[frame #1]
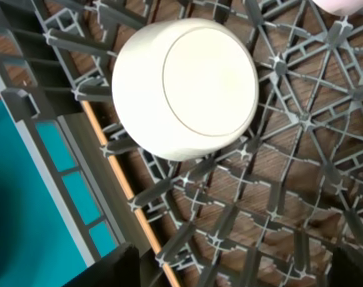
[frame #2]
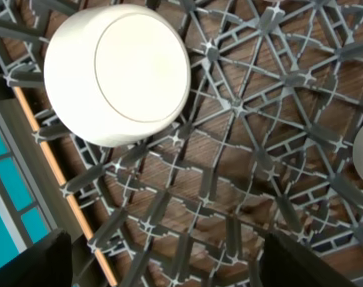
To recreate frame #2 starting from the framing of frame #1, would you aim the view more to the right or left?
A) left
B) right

B

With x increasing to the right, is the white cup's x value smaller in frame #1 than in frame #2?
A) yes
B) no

B

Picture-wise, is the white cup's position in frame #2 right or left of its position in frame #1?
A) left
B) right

A

